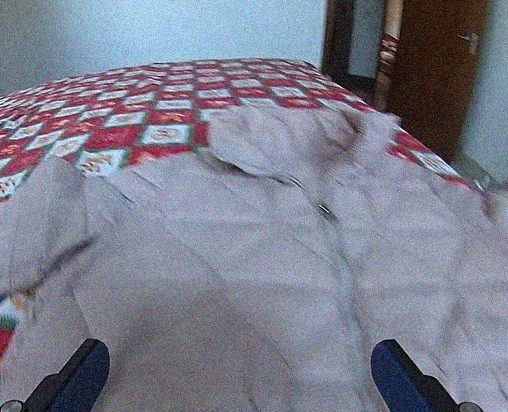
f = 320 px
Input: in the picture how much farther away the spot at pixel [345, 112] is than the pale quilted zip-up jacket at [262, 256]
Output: around 0.174 m
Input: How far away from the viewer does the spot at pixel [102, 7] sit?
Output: around 1.670 m
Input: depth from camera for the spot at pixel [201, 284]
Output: around 0.223 m
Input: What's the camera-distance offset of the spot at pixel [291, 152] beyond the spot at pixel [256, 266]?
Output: around 0.198 m
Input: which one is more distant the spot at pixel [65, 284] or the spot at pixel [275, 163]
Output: the spot at pixel [275, 163]
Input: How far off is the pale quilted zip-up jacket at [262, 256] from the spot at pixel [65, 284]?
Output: around 0.164 m
